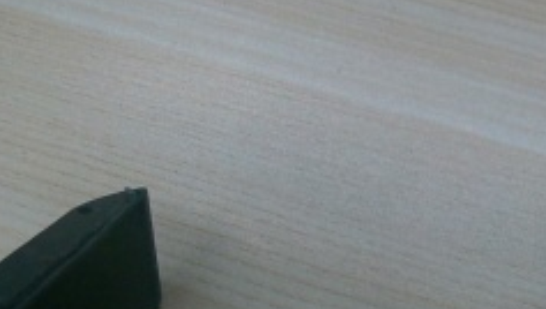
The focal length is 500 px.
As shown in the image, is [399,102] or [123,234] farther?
[399,102]

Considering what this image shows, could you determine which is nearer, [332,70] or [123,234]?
[123,234]

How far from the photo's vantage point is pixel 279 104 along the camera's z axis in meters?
0.12

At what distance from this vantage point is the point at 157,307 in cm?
9.9

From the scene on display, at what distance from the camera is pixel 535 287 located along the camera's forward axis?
0.300ft

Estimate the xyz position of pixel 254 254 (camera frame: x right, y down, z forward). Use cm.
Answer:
(-0.3, 2.0, 10.3)

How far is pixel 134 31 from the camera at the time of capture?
0.452 feet

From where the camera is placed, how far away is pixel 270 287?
0.10m

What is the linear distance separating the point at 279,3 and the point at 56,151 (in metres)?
0.07

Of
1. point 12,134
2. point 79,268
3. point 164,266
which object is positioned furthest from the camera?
point 12,134

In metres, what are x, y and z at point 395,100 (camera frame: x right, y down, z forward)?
(0.029, -0.013, 0.117)

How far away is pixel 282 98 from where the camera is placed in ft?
0.40

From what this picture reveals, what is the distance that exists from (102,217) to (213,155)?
0.04m

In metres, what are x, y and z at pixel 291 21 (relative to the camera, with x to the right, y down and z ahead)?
(0.005, -0.035, 0.133)

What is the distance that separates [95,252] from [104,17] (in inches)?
3.46

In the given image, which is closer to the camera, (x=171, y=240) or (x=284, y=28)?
(x=171, y=240)

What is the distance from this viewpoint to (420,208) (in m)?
0.10

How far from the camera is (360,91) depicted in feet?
0.39

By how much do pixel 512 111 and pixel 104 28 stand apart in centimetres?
10.5

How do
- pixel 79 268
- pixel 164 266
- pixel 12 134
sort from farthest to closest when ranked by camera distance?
pixel 12 134
pixel 164 266
pixel 79 268

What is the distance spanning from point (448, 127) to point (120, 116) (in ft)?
0.25

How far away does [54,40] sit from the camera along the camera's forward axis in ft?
0.46
